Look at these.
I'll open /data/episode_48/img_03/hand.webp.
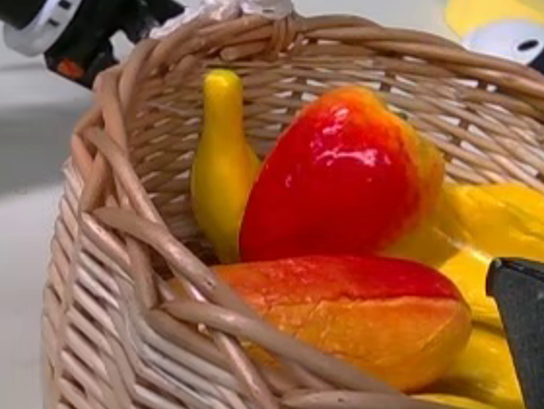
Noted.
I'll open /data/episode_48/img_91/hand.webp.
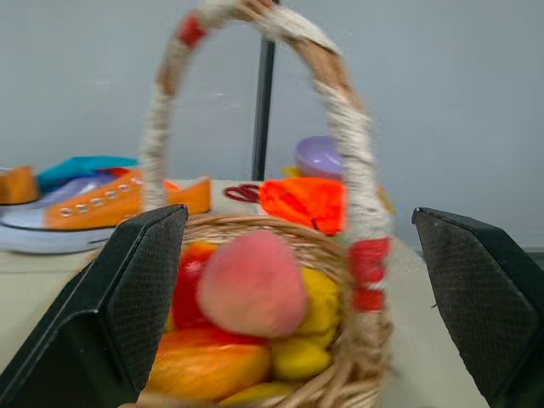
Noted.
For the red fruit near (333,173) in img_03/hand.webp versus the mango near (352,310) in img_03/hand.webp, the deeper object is the red fruit.
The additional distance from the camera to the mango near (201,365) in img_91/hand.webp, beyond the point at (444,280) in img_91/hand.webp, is 11 cm.
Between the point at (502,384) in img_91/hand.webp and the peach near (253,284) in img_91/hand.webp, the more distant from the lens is the peach near (253,284) in img_91/hand.webp.
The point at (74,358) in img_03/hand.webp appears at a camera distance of 20 cm.
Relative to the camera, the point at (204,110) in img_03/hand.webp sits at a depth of 27 cm.
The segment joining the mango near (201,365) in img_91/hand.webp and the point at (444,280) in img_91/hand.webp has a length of 16 cm.
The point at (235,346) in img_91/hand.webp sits 21 cm from the camera.
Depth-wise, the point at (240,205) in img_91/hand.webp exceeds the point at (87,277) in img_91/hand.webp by 48 cm.
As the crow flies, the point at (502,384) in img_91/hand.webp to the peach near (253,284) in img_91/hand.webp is 15 cm.
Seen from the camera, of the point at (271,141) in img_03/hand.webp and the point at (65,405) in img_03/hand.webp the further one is the point at (271,141) in img_03/hand.webp.
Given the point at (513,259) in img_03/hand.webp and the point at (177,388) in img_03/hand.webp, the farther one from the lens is the point at (177,388) in img_03/hand.webp.
